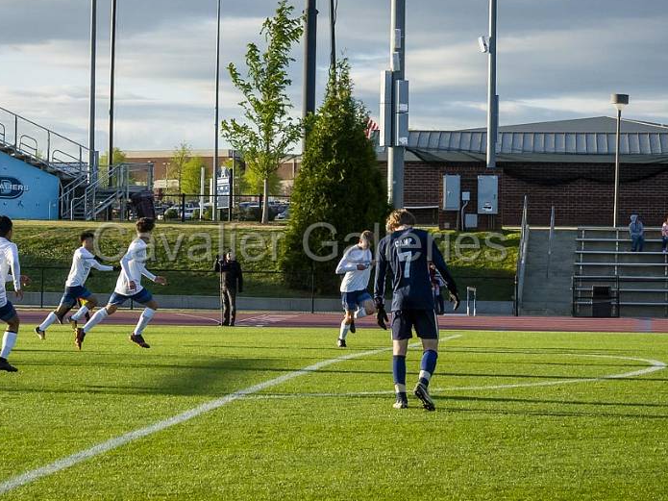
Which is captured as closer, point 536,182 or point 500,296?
point 500,296

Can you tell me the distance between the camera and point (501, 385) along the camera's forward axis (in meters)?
11.6

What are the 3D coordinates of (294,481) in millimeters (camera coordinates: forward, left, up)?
(6555, 241, -1411)

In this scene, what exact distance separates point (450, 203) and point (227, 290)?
64.0 feet

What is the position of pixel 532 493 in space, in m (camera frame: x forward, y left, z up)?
(6.32, -1.16, -1.42)

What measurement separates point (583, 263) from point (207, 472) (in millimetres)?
29278

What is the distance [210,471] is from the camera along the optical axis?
267 inches

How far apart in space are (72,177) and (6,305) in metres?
39.4

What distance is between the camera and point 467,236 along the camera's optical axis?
38665mm

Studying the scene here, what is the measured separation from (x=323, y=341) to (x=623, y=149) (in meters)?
31.3

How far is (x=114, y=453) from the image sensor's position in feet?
24.0

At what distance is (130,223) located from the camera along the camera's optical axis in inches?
1635

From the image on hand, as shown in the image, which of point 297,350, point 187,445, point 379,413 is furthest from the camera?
point 297,350

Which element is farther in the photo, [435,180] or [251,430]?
[435,180]

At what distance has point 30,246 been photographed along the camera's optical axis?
37.1m

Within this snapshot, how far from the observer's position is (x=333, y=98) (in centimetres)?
3364

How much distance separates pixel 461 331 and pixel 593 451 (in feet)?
49.0

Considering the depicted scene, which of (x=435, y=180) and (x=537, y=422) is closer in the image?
(x=537, y=422)

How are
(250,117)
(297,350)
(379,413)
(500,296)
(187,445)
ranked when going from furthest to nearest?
(250,117) > (500,296) > (297,350) > (379,413) > (187,445)

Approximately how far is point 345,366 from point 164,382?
2794 mm

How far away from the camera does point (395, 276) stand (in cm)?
964

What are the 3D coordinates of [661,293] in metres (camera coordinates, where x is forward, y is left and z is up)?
(33.27, -10.07, -1.33)

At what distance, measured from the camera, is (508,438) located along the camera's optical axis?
8092 millimetres
